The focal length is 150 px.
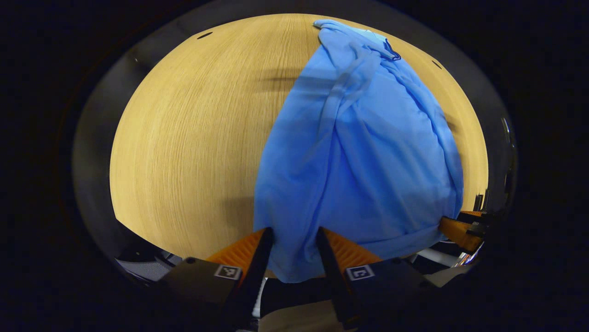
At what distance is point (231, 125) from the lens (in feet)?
0.449

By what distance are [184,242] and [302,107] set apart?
0.226m

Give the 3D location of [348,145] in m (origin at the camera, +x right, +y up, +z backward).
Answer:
(0.050, 0.026, -0.129)

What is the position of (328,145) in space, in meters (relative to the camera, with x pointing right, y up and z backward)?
(0.030, 0.025, -0.127)

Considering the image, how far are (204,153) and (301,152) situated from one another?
102 millimetres

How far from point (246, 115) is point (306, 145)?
0.072 metres

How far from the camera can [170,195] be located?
0.128m

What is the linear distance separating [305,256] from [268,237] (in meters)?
0.044

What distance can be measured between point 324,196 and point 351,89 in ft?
0.435

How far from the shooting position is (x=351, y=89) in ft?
0.433

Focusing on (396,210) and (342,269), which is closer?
(342,269)

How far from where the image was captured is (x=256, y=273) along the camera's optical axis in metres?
0.068

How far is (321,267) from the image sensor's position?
0.386 feet

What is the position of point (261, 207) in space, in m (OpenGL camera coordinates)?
(-0.030, -0.039, -0.127)

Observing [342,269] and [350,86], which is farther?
[350,86]

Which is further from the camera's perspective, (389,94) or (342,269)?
(389,94)

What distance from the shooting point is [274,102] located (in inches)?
5.51

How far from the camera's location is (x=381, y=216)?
0.410 feet

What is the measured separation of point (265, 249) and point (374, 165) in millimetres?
130

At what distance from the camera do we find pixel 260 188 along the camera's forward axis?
0.424ft

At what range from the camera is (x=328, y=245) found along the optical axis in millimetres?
97
